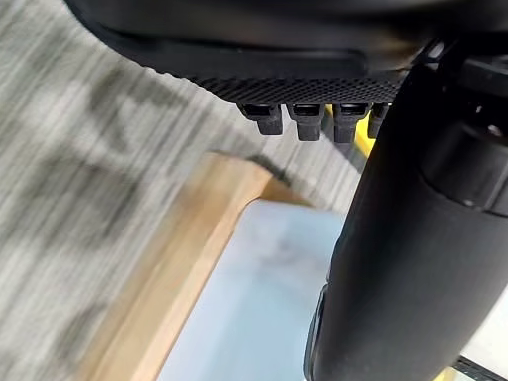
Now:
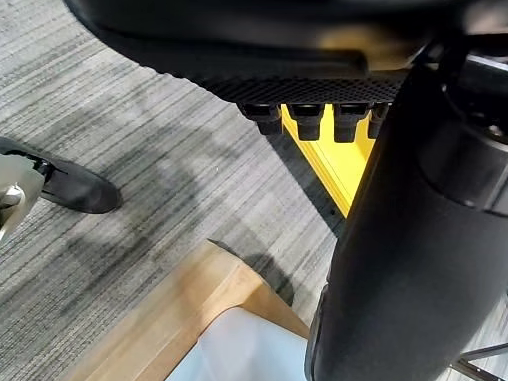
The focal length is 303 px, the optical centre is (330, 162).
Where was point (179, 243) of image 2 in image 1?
[180, 161]
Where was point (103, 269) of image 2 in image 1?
[120, 195]
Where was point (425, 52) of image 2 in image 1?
on the gripper
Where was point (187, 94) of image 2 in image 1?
hidden
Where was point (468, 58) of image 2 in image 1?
on the gripper
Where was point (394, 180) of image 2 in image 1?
on the gripper
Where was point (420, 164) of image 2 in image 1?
on the gripper
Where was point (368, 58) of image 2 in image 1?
on the gripper
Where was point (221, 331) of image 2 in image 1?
[253, 219]
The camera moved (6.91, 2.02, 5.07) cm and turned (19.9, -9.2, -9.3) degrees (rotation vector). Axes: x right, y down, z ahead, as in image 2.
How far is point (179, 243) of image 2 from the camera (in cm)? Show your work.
Match in image 1: (180, 161)
Lens distortion: small
With the camera's turn undone = (180, 161) rotated by (-19.9, 9.2, 9.3) degrees = (225, 246)
Parallax in x = 225 - 179 = 46 px
Pixels from centre = 225 - 330 = -105 px
Depth = (focal length × move right - pixels from centre × move ahead) / parallax = (303 × 6.91 - (-105) × 5.07) / 46 = (2093.73 - (-532.35)) / 46 = 2626.08 / 46 = 57.1 cm
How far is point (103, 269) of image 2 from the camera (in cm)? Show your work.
Match in image 1: (120, 195)
Lens distortion: small
With the camera's turn undone = (120, 195) rotated by (-19.9, 9.2, 9.3) degrees = (161, 269)
Parallax in x = 161 - 103 = 58 px
Pixels from centre = 161 - 330 = -169 px
Depth = (focal length × move right - pixels from centre × move ahead) / parallax = (303 × 6.91 - (-169) × 5.07) / 58 = (2093.73 - (-856.83)) / 58 = 2950.56 / 58 = 50.9 cm
